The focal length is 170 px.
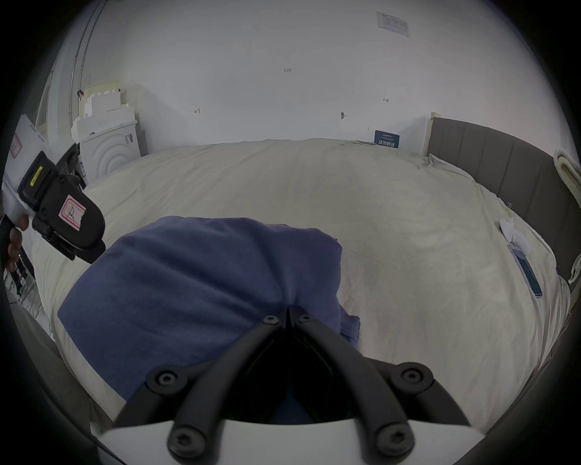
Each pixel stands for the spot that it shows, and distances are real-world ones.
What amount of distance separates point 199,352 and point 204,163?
0.53m

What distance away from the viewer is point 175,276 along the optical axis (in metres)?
0.11

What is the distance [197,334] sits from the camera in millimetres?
93

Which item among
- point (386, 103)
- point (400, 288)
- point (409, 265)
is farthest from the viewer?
point (386, 103)

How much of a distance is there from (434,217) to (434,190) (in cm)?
16.8

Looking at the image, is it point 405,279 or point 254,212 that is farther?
point 254,212

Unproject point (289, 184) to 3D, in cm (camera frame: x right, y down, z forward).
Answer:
(-0.3, -9.3, 32.2)

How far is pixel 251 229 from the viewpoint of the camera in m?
0.14

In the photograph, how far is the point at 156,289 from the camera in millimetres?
99

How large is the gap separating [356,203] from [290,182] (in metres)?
0.14

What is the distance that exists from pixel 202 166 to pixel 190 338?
49.0 centimetres

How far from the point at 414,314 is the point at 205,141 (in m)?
1.39

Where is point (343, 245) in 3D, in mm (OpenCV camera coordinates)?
(60, 14, 191)

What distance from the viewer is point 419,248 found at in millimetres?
185

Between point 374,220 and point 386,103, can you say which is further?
point 386,103

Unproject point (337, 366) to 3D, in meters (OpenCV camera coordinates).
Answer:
(0.017, 0.049, 0.049)

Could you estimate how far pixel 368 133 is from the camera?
0.90 m

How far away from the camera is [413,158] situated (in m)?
0.65

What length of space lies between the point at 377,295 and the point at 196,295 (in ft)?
0.49

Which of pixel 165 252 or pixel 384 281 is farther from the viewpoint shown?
pixel 384 281

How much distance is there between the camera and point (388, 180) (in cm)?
36.2

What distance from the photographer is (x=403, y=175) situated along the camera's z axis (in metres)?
0.41

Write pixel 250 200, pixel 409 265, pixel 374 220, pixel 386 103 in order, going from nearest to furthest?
pixel 409 265 → pixel 374 220 → pixel 250 200 → pixel 386 103
